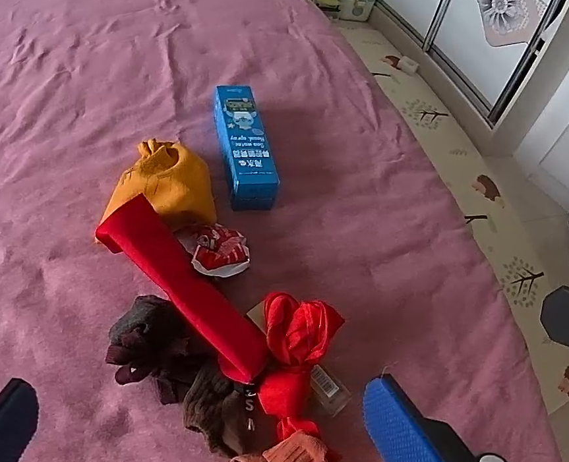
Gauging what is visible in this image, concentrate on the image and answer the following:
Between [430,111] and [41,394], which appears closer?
[41,394]

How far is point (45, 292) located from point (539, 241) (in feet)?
5.234

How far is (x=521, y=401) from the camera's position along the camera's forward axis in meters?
0.381

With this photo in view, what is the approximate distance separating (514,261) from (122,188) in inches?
50.58

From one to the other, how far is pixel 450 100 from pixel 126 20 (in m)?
1.419

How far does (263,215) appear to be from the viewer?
446 millimetres

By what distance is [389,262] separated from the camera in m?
0.449

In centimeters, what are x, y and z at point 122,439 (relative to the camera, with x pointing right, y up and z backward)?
(-13.0, -17.5, -28.7)

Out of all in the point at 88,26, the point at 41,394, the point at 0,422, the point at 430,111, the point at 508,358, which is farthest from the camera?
the point at 430,111

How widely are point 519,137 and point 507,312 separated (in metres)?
1.364

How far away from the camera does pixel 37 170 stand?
42.4 centimetres

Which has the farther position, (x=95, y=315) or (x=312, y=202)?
(x=312, y=202)

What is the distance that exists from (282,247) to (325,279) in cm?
5.6

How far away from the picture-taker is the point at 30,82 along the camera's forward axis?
51.3 cm

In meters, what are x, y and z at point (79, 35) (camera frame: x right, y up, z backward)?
(-0.347, 0.365, -0.603)

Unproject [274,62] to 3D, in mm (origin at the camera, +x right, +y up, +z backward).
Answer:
(-7, 274, -625)

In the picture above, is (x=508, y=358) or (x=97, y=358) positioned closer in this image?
(x=97, y=358)

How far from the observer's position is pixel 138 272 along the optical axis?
37.6 cm

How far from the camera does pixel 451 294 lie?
0.445 metres

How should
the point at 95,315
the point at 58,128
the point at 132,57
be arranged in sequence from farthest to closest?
the point at 132,57 → the point at 58,128 → the point at 95,315

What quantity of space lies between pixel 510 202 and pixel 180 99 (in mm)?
1369

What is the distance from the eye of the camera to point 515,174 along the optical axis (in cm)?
153.2

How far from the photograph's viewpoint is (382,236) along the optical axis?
46.7 centimetres
